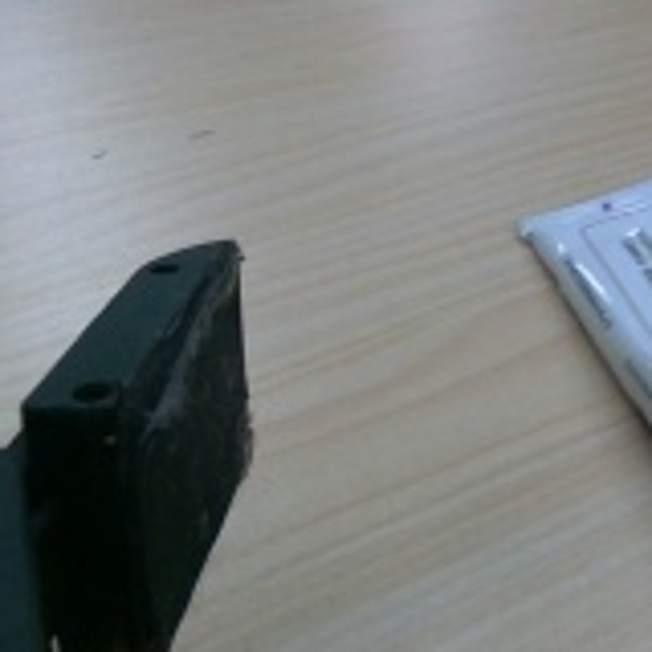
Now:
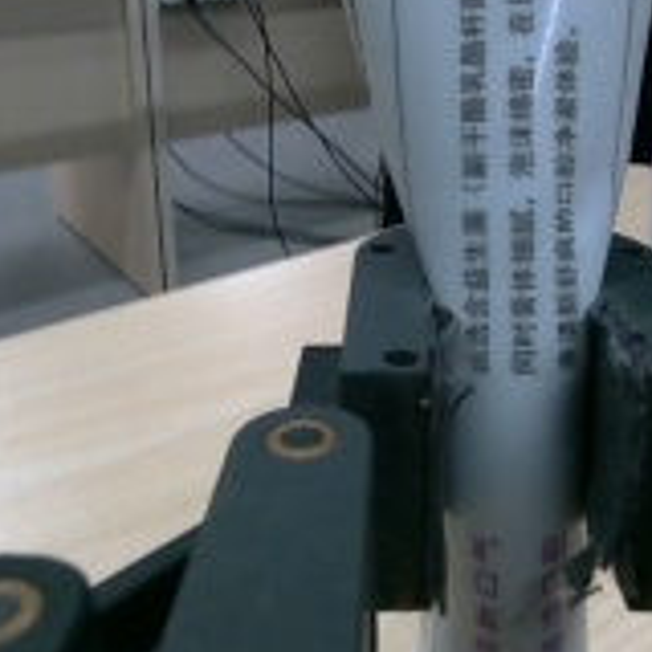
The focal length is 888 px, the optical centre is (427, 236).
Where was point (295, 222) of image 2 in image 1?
hidden
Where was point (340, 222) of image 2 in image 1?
hidden
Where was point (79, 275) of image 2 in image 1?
hidden
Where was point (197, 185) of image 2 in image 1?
out of view
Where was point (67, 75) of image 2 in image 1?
out of view
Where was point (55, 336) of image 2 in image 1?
out of view
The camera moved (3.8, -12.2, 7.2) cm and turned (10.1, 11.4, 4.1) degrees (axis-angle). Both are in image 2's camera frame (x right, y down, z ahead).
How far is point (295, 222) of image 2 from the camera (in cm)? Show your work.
Match in image 1: hidden, so can't triangulate
Estimated depth ≈ 217.5 cm
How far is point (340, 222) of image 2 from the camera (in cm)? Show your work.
Match in image 1: hidden, so can't triangulate
Estimated depth ≈ 218.7 cm
